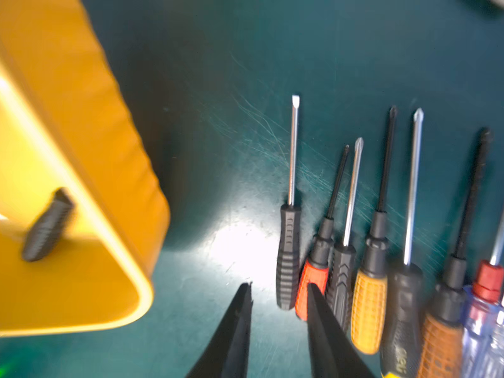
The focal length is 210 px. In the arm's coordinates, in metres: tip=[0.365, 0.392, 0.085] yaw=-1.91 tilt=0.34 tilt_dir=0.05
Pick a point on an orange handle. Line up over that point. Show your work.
Orange handle: pixel (443, 349)
Spot straight below the gripper: (284, 246)
Error right in the picture ≈ 0.106 m
Error up in the picture ≈ -0.056 m
Picture right, in the arm's axes = (cos(yaw), sin(yaw)) = (cos(-1.91), sin(-1.91)) = (-0.333, -0.943)
Picture up, in the arm's axes = (-sin(yaw), cos(yaw)) = (0.943, -0.333)
Move = error right × picture right + error up × picture up = 0.106 × (-0.333, -0.943) + (-0.056) × (0.943, -0.333) = (-0.088, -0.081) m
Goal = tip + move = (0.365, 0.392) + (-0.088, -0.081) = (0.277, 0.311) m
Distance to move = √((-0.088)² + (-0.081)²) = 0.120 m
Lined up already (within 0.02 m)? 0.120 ≥ 0.02, so no
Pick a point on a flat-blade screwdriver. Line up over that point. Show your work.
Flat-blade screwdriver: pixel (287, 264)
Spot straight below the gripper: (284, 246)
Error right in the picture ≈ 0.002 m
Error up in the picture ≈ -0.013 m
Picture right, in the arm's axes = (cos(yaw), sin(yaw)) = (cos(-1.91), sin(-1.91)) = (-0.333, -0.943)
Picture up, in the arm's axes = (-sin(yaw), cos(yaw)) = (0.943, -0.333)
Move = error right × picture right + error up × picture up = 0.002 × (-0.333, -0.943) + (-0.013) × (0.943, -0.333) = (-0.013, 0.002) m
Goal = tip + move = (0.365, 0.392) + (-0.013, 0.002) = (0.352, 0.394) m
Distance to move = √((-0.013)² + 0.002²) = 0.013 m
Lined up already (within 0.02 m)? 0.013 < 0.02, so yes
